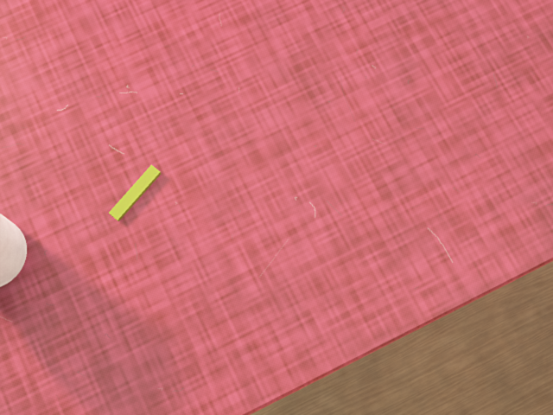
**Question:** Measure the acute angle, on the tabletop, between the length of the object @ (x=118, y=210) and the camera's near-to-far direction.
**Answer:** 42°

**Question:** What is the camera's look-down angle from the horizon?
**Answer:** 74°

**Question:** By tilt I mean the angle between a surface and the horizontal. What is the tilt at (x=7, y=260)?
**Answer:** 90°

